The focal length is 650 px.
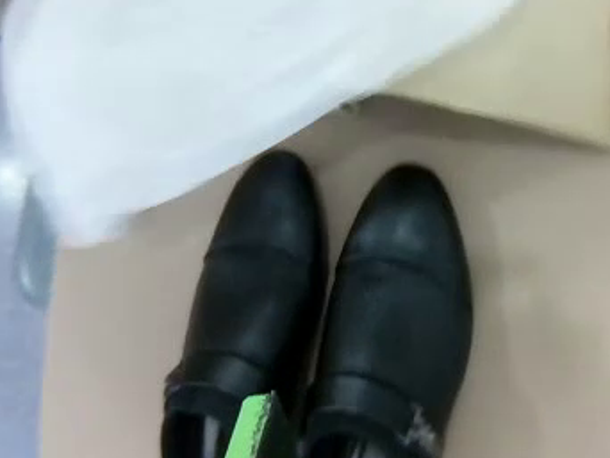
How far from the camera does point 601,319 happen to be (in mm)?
387

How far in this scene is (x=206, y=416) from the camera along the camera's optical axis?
35.2cm

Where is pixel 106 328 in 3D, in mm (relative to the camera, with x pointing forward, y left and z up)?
(489, 156, -78)

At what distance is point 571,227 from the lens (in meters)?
0.396

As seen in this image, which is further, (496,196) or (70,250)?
(70,250)

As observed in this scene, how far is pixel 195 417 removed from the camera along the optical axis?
375 mm

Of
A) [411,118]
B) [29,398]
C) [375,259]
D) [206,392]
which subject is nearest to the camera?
[206,392]

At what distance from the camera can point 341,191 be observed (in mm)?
441

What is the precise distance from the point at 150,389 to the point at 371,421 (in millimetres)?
210

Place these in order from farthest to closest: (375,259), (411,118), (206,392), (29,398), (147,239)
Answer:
(29,398)
(147,239)
(411,118)
(375,259)
(206,392)

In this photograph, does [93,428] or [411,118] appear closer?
[411,118]

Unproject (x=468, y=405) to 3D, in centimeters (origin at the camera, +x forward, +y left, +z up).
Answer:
(40.9, -10.7, -11.8)

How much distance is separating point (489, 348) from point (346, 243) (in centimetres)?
11.7

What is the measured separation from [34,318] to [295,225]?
4.690 ft

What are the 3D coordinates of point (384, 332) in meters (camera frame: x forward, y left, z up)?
(0.365, -0.045, -0.059)

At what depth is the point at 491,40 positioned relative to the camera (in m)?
0.351

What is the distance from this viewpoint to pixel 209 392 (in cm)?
35.6

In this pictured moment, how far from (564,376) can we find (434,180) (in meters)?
0.155

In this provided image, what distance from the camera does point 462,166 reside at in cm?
41.9

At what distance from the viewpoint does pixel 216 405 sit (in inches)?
13.88

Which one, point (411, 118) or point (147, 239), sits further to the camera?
point (147, 239)

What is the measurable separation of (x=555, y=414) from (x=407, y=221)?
16.2 cm

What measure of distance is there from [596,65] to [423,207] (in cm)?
14.9
